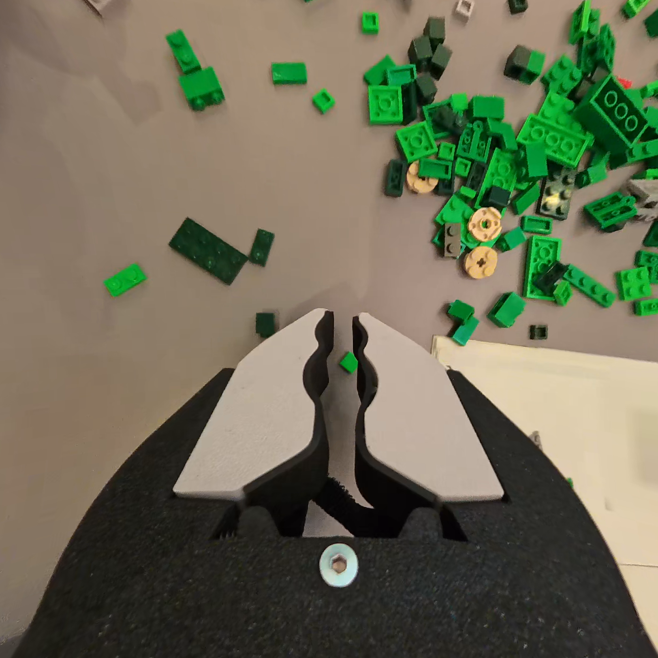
Report the point-to-point distance between the surface at column 349, row 128 and the surface at column 185, row 294. Answer in millimeters.
Answer: 113
distance from camera to the surface at column 518, row 46 (millimeters)?
Answer: 161
How far back from the lens is the surface at column 185, row 294 (millimeters)?
Answer: 158
camera distance: the surface at column 115, row 380 less than the surface at column 428, row 405? Return a boolean.
Answer: False
Compute the depth of the surface at column 542, row 130 in camera coordinates. Answer in millimeters.
Answer: 164
Estimate how far from the lens the surface at column 221, row 51 is. Answer in millimeters.
Answer: 159
Q: distance between the surface at column 428, row 405 and the surface at column 518, row 46 (millimeters)?
Answer: 189
